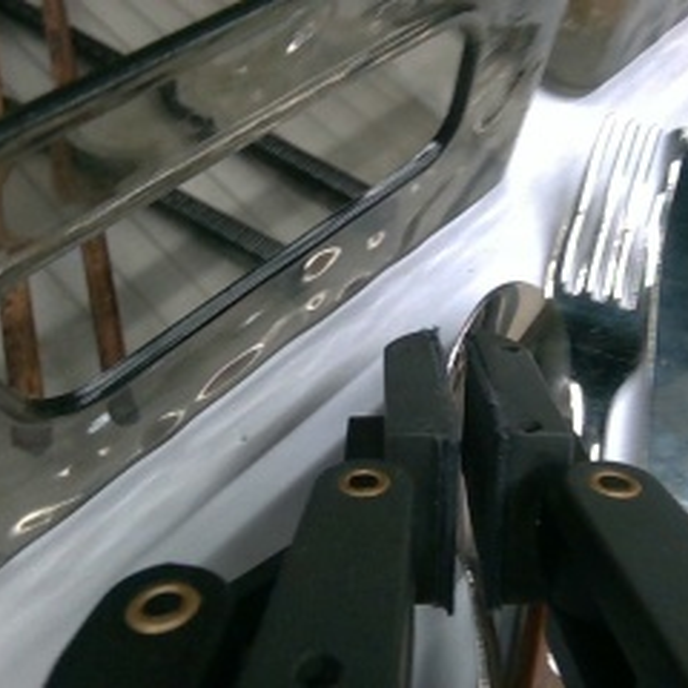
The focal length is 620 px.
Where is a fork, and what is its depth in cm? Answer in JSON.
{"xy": [600, 279], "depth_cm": 14.3}
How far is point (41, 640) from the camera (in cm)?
10.2
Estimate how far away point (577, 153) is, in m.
0.164
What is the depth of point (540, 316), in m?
0.122
